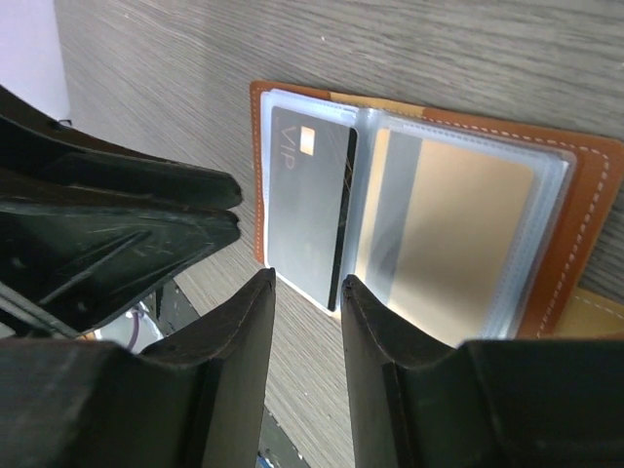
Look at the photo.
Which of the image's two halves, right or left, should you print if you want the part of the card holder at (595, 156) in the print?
right

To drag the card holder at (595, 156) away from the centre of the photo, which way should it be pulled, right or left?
right

